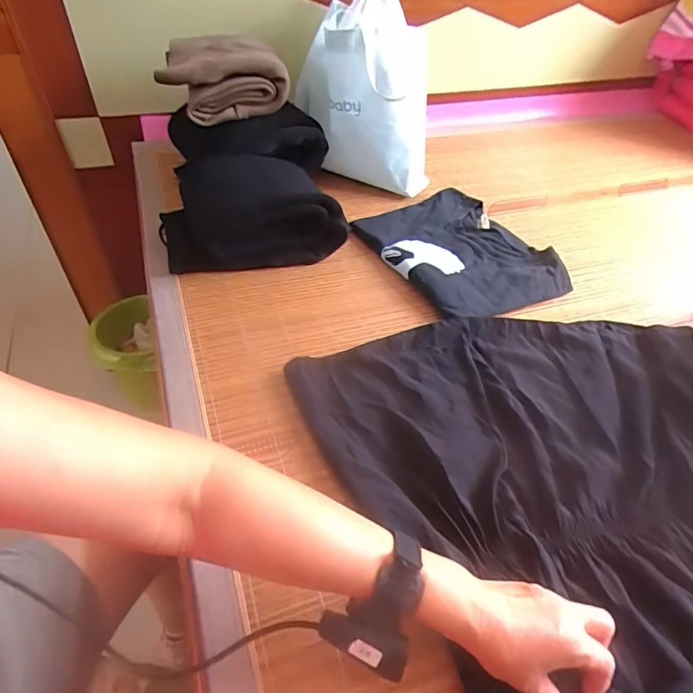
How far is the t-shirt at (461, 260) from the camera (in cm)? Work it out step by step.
Edges: (350, 224), (572, 288)
Physical size ≈ 39.1 cm
Size in the image = √((572 - 350)² + (288 - 224)²) = 231 px
Focal length ≈ 470 px
Depth = focal length · physical size / size in the image = 470 · 39.1 / 231 = 79.6 cm
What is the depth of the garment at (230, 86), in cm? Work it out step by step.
Edges: (155, 81), (290, 81)
Physical size ≈ 22.2 cm
Size in the image = 290 - 155 = 135 px
Depth = focal length · physical size / size in the image = 470 · 22.2 / 135 = 77.3 cm
